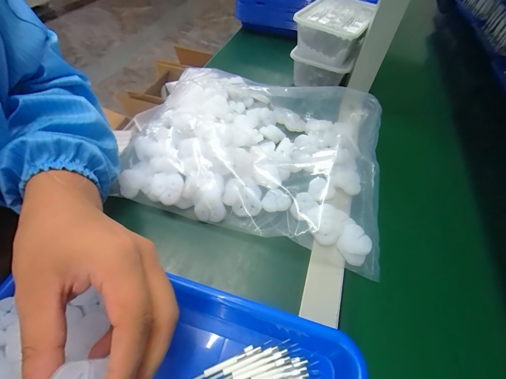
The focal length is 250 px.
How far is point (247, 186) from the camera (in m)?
0.337
